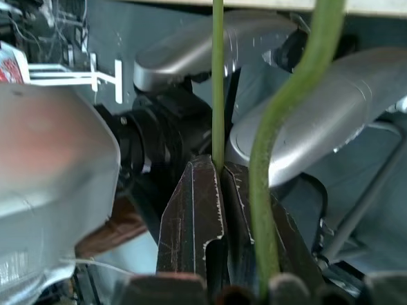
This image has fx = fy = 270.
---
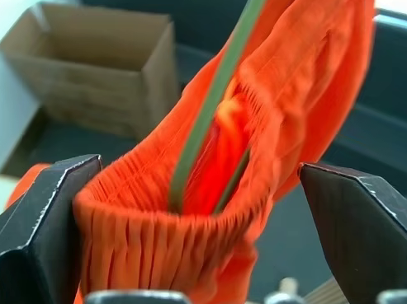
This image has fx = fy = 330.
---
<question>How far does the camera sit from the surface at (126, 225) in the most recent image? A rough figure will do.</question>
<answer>7 cm.</answer>
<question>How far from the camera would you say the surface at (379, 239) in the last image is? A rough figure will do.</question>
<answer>7 cm.</answer>
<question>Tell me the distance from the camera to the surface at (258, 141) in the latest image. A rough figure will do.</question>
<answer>9 cm.</answer>
